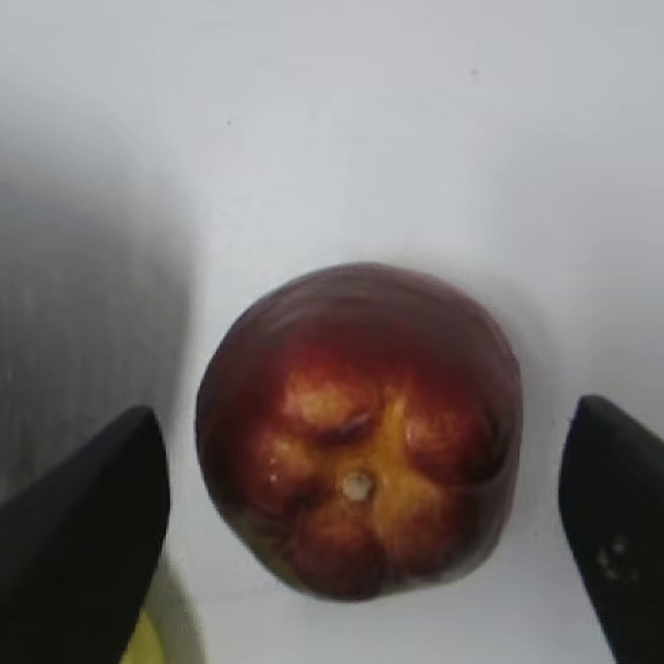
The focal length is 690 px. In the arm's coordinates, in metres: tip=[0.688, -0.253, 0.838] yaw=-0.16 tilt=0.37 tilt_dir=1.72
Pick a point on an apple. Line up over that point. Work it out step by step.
Apple: at (359, 427)
Going straight down, the gripper lands at: (366, 460)
Offset right in the picture ≈ 0.001 m
Offset up in the picture ≈ 0.009 m
Picture right, in the arm's axes = (cos(yaw), sin(yaw)) = (cos(-0.16), sin(-0.16)) = (0.987, -0.159)
Picture up, in the arm's axes = (-sin(yaw), cos(yaw)) = (0.159, 0.987)
Move = offset right × picture right + offset up × picture up = 0.001 × (0.987, -0.159) + 0.009 × (0.159, 0.987) = (0.002, 0.009) m
Goal = tip + move = (0.688, -0.253) + (0.002, 0.009) = (0.690, -0.244) m
Distance to move = √(0.002² + 0.009²) = 0.009 m
Lined up already (within 0.02 m)? 0.009 < 0.02, so yes
